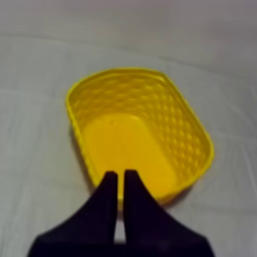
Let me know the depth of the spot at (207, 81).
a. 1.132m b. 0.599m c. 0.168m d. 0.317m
b. 0.599m
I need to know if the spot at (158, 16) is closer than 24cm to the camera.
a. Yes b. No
b. No
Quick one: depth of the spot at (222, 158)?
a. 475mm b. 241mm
a. 475mm
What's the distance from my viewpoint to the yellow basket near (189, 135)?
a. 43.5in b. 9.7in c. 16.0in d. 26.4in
c. 16.0in
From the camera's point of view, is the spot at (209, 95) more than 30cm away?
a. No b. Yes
b. Yes
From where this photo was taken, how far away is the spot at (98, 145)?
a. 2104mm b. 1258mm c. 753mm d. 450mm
d. 450mm
